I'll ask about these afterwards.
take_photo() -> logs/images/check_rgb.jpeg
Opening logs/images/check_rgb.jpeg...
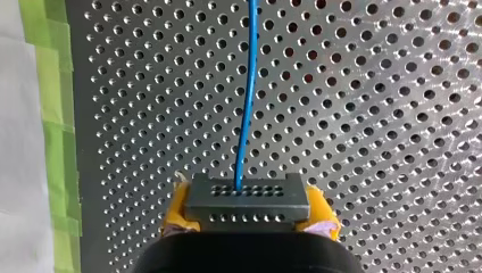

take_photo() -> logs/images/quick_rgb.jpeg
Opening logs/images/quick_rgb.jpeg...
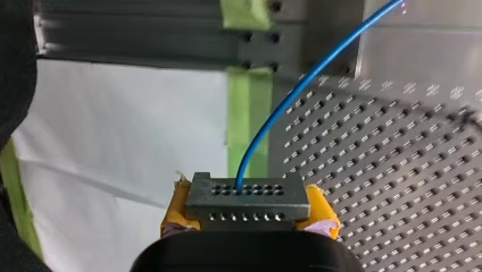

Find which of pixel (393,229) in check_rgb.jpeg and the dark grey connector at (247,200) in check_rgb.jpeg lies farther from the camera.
The farther one is pixel (393,229) in check_rgb.jpeg.
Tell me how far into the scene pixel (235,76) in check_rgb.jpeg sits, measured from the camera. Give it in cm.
Close to 31.5 cm.
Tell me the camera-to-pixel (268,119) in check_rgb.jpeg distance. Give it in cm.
It's 32.5 cm away.
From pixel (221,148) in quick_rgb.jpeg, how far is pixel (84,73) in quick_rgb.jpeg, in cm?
21.0 cm
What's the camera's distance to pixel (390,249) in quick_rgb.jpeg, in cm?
Roughly 38.7 cm from the viewpoint.
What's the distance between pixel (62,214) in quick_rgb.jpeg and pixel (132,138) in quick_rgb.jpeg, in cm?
Close to 22.9 cm.
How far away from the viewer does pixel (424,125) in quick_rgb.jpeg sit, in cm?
33.1 cm from the camera.
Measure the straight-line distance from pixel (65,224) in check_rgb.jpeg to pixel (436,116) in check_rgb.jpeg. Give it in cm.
Best guess: 43.6 cm.
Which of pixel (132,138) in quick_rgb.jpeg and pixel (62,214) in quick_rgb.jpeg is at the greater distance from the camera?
Pixel (62,214) in quick_rgb.jpeg, by depth.
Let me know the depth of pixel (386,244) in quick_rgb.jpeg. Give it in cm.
Around 38.7 cm.
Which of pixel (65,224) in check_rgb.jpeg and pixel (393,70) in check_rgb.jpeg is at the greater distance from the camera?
Pixel (65,224) in check_rgb.jpeg lies farther out.
